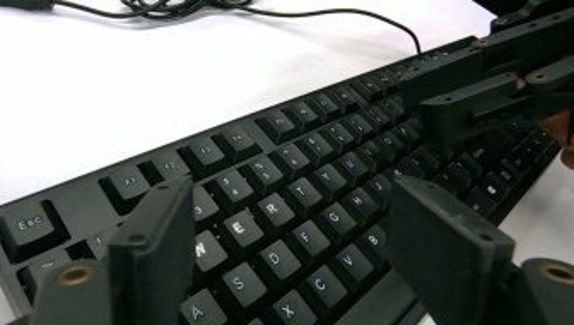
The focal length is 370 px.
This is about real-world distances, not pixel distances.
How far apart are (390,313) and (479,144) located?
0.15 metres

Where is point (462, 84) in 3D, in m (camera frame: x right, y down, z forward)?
(0.092, -0.041, 0.203)

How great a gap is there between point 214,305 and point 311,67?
209 mm

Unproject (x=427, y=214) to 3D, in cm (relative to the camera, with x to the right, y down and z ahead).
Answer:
(3.1, 1.2, 8.4)

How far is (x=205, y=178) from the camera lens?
0.16 metres

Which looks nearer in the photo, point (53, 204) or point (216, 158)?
point (53, 204)

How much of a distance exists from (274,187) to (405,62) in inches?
7.42

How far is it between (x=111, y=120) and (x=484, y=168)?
0.739 ft

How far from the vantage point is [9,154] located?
0.16m

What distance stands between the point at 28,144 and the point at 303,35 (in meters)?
0.23

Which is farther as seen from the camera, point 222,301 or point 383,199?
point 383,199

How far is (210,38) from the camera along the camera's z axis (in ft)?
0.90

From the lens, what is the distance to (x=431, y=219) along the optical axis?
8.4cm

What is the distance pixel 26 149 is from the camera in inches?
6.47

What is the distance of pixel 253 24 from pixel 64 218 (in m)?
0.23

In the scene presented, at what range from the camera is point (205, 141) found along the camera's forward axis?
17.4cm

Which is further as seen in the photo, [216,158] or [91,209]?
[216,158]

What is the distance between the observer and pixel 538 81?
0.17 meters

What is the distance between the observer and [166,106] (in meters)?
0.21

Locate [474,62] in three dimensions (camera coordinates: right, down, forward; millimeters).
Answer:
(96, -51, 199)

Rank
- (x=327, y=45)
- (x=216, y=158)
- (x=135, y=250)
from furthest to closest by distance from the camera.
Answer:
(x=327, y=45)
(x=216, y=158)
(x=135, y=250)

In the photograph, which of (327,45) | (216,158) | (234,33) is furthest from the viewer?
(327,45)

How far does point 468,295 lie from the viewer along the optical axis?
7.2cm
